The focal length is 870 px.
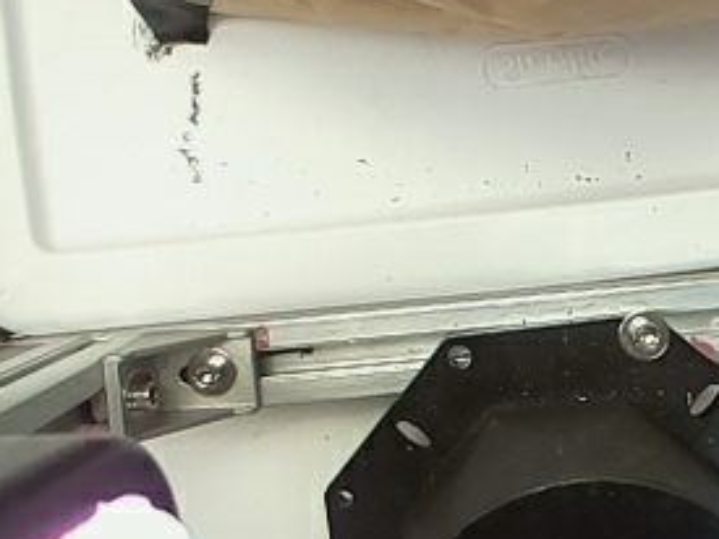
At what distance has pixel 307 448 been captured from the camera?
0.301m

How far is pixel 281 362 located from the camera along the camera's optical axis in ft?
0.986

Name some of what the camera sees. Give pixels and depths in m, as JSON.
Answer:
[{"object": "metal rail", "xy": [369, 351], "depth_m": 0.294}]

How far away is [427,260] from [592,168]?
62 mm

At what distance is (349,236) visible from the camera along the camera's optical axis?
0.292 metres

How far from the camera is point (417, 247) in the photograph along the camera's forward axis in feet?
0.944

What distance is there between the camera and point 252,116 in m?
0.296

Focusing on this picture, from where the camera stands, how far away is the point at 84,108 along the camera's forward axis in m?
0.307

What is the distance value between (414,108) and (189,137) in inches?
3.06

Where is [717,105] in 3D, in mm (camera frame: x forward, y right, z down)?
(265, 115, -52)

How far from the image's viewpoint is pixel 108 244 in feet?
1.009

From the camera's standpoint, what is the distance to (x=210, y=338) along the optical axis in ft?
0.961

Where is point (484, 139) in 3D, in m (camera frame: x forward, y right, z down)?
(0.280, 0.040, -0.042)

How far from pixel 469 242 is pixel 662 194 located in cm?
6.5

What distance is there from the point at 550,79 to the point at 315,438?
0.470ft
